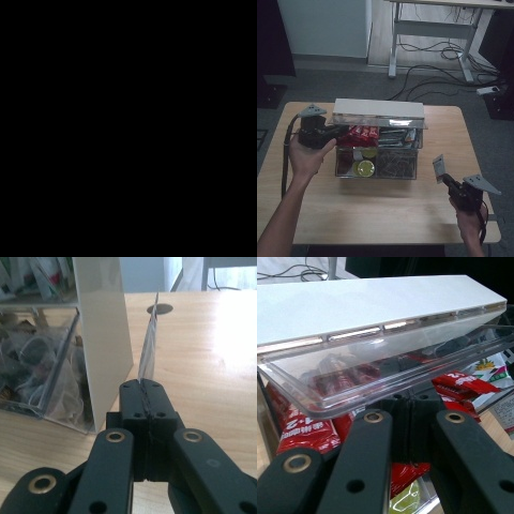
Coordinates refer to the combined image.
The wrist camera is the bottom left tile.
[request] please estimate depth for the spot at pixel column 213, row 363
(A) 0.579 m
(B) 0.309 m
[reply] (B) 0.309 m
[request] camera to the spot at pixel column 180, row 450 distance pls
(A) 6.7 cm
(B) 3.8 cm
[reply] (A) 6.7 cm
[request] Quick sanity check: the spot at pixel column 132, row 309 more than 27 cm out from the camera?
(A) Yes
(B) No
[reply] (A) Yes
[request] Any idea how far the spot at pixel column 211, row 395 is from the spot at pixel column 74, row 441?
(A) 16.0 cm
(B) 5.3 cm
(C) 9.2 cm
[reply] (A) 16.0 cm
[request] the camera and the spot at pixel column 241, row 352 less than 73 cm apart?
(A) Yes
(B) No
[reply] (A) Yes
